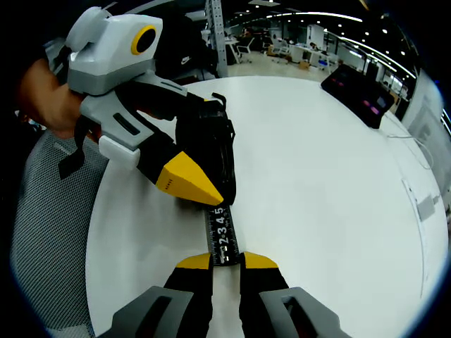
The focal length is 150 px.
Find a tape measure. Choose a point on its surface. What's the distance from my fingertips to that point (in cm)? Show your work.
Where the fingertips would meet: at (231, 247), depth ≈ 12.5 cm
Tape measure: at (223, 244), depth ≈ 10.9 cm
Forward = object depth - fingertip depth = 10.9 - 12.5 = -1.6 cm
Right of the fingertips ≈ -0.7 cm
Down from the fingertips ≈ -1.0 cm
Distance = √(forward² + right² + down²) = √((-1.6)² + (-0.7)² + (-1.0)²) = 2.0 cm
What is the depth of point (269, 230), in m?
0.139
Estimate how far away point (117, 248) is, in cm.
13.3
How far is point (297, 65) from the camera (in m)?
2.639
